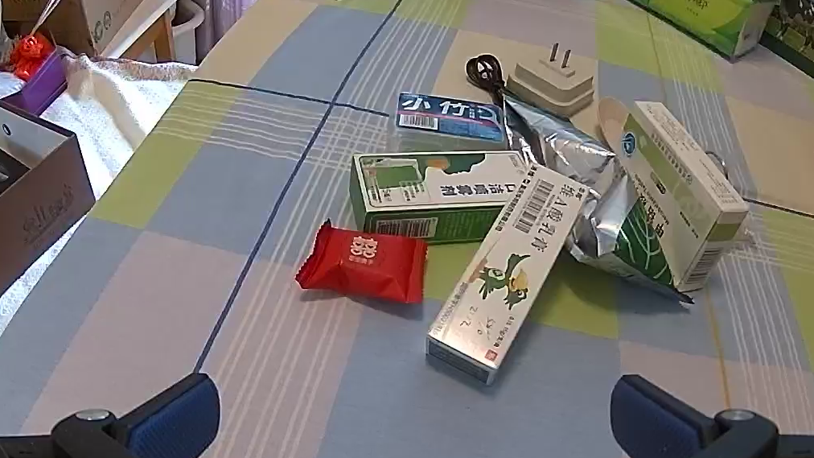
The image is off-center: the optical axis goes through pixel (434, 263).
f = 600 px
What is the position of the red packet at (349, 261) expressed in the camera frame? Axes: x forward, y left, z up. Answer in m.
0.324, 0.035, -0.015
